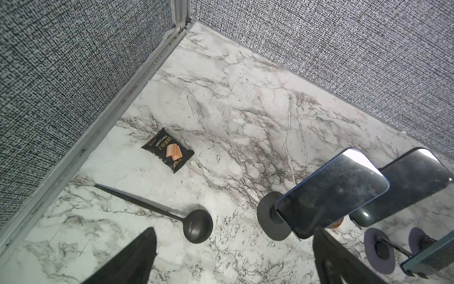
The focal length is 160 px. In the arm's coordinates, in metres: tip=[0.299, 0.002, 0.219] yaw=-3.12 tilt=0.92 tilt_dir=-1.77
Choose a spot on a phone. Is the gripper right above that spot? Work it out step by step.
Phone: at (347, 182)
Going straight down, the gripper lands at: (200, 225)
Gap right in the picture ≈ 0.183 m
Gap up in the picture ≈ 0.050 m
Picture right, in the arm's axes = (cos(yaw), sin(yaw)) = (cos(-3.12), sin(-3.12)) = (-1.000, -0.022)
Picture up, in the arm's axes = (-sin(yaw), cos(yaw)) = (0.022, -1.000)
Move = gap right · picture right + gap up · picture up = 0.183 · (-1.000, -0.022) + 0.050 · (0.022, -1.000) = (-0.182, -0.054) m
Target = tip + move = (0.299, 0.002) + (-0.182, -0.054) = (0.117, -0.052) m
Distance to move = √((-0.182)² + (-0.054)²) = 0.190 m
Lined up (within 0.02 m)? 0.190 ≥ 0.02, so no
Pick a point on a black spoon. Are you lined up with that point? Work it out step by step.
Black spoon: at (197, 222)
Going straight down, the gripper lands at: (200, 225)
Gap right in the picture ≈ -0.005 m
Gap up in the picture ≈ 0.004 m
Picture right, in the arm's axes = (cos(yaw), sin(yaw)) = (cos(-3.12), sin(-3.12)) = (-1.000, -0.022)
Picture up, in the arm's axes = (-sin(yaw), cos(yaw)) = (0.022, -1.000)
Move = gap right · picture right + gap up · picture up = -0.005 · (-1.000, -0.022) + 0.004 · (0.022, -1.000) = (0.005, -0.004) m
Target = tip + move = (0.299, 0.002) + (0.005, -0.004) = (0.304, -0.002) m
Distance to move = √(0.005² + (-0.004)²) = 0.006 m
Lined up (within 0.02 m)? 0.006 < 0.02, so yes
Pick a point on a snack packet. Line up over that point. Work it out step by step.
Snack packet: at (163, 145)
Going straight down, the gripper lands at: (200, 225)
Gap right in the picture ≈ -0.076 m
Gap up in the picture ≈ 0.124 m
Picture right, in the arm's axes = (cos(yaw), sin(yaw)) = (cos(-3.12), sin(-3.12)) = (-1.000, -0.022)
Picture up, in the arm's axes = (-sin(yaw), cos(yaw)) = (0.022, -1.000)
Move = gap right · picture right + gap up · picture up = -0.076 · (-1.000, -0.022) + 0.124 · (0.022, -1.000) = (0.079, -0.122) m
Target = tip + move = (0.299, 0.002) + (0.079, -0.122) = (0.378, -0.120) m
Distance to move = √(0.079² + (-0.122)²) = 0.145 m
Lined up before moving (within 0.02 m)? 0.145 ≥ 0.02, so no
